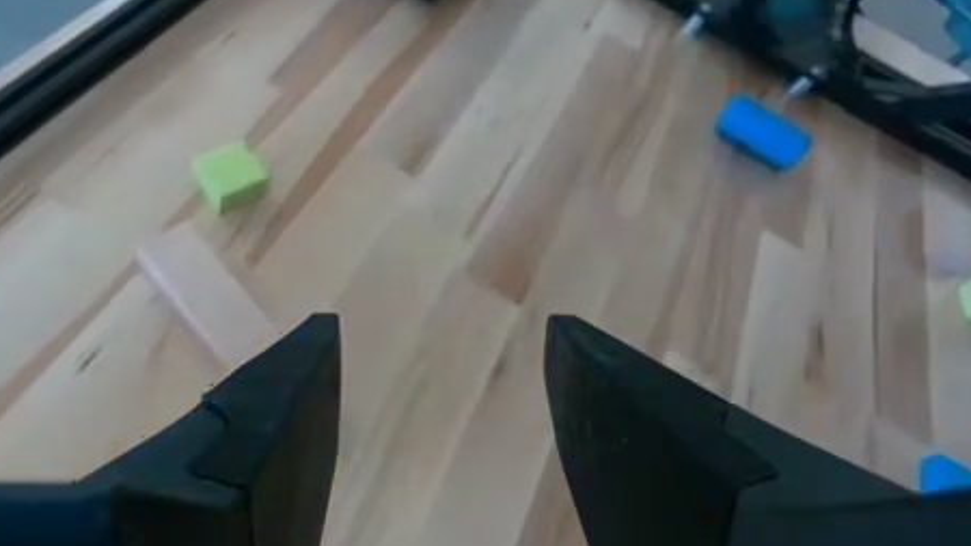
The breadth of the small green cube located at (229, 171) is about 34 mm.
